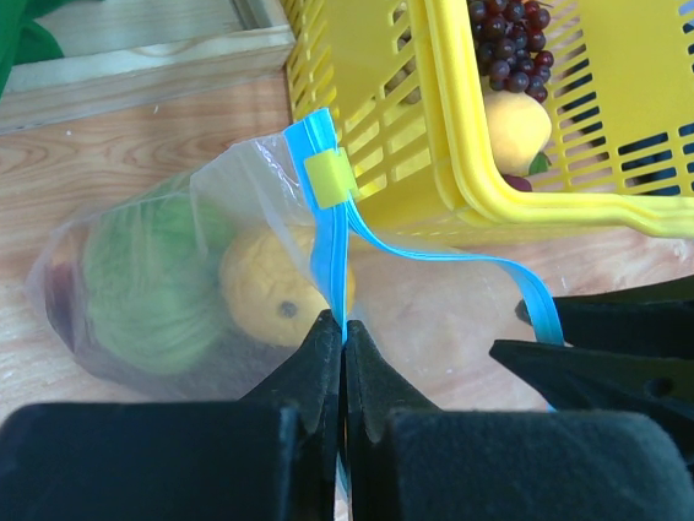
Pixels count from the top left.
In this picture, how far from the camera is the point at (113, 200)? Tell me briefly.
34.2 centimeters.
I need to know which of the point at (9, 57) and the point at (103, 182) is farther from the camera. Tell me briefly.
Probably the point at (103, 182).
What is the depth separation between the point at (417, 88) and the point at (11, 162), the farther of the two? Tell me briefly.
Something like 8.6 centimeters.
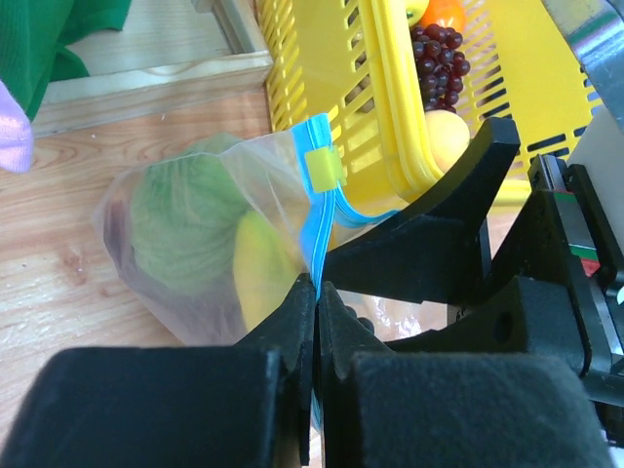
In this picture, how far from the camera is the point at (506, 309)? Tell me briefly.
9.3 centimeters.
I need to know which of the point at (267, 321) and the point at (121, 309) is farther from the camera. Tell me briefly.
Probably the point at (121, 309).
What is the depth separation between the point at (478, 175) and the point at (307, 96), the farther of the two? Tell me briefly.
Something like 17.4 centimeters.
